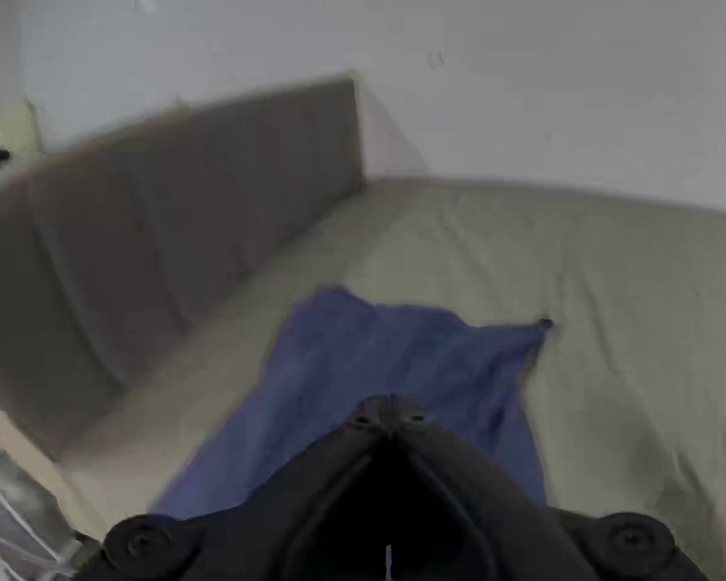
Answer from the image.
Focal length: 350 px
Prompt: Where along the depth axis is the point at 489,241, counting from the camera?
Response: 28 inches.

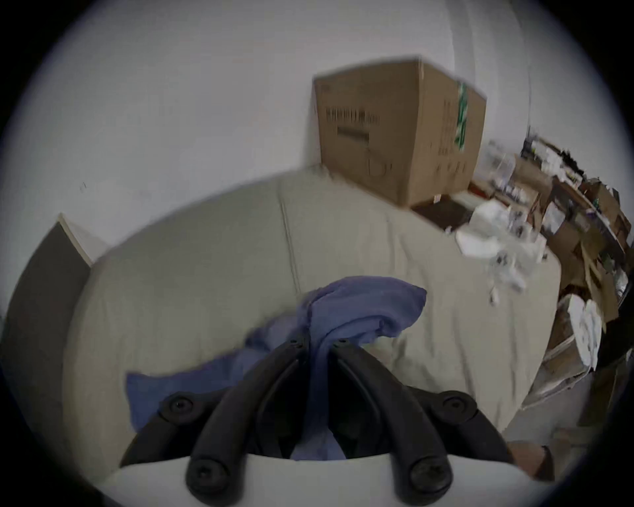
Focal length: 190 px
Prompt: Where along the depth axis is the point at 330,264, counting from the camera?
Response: 16 inches.

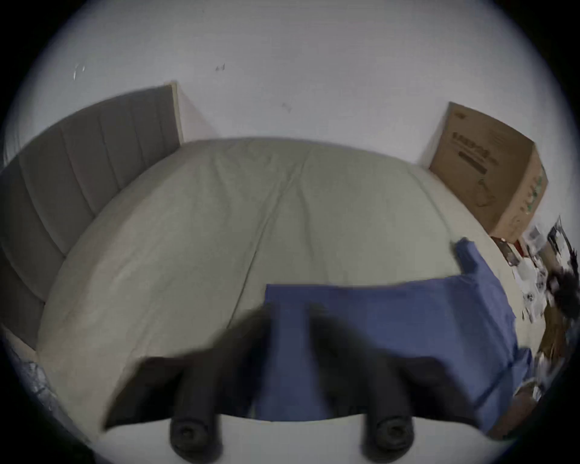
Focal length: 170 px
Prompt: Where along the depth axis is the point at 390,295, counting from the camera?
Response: 9 inches.

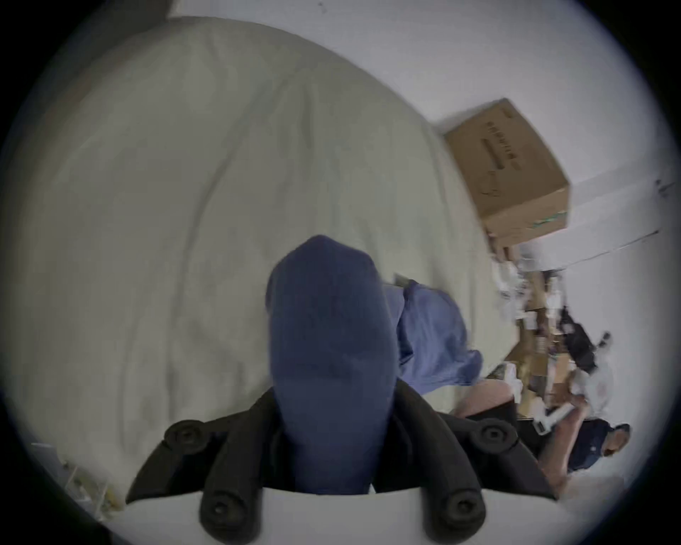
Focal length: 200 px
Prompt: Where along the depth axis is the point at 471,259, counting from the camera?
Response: 21 inches.

